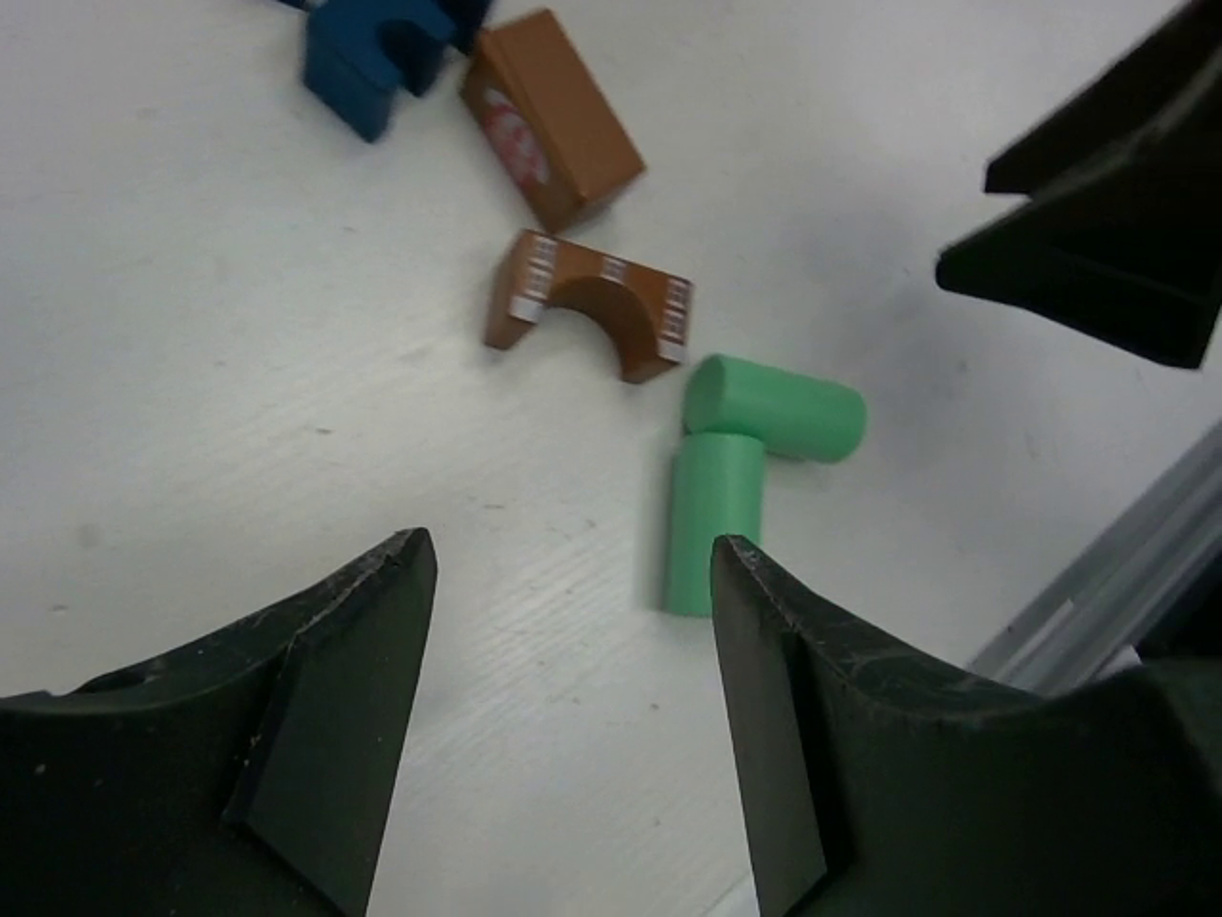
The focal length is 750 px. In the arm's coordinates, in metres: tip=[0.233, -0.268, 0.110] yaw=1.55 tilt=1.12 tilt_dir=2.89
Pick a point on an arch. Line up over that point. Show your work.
Arch: at (589, 302)
Spot straight below the gripper: (456, 569)
Offset right in the image ≈ 0.038 m
Offset up in the image ≈ 0.088 m
Image right, in the arm's axes = (cos(yaw), sin(yaw)) = (cos(1.55), sin(1.55)) = (0.021, 1.000)
Image up, in the arm's axes = (-sin(yaw), cos(yaw)) = (-1.000, 0.021)
Move = offset right × image right + offset up × image up = 0.038 × (0.021, 1.000) + 0.088 × (-1.000, 0.021) = (-0.087, 0.040) m
Target = tip + move = (0.233, -0.268) + (-0.087, 0.040) = (0.146, -0.228) m
Length of the move = √((-0.087)² + 0.040²) = 0.096 m
Already lined up (within 0.02 m)? 0.096 ≥ 0.02, so no
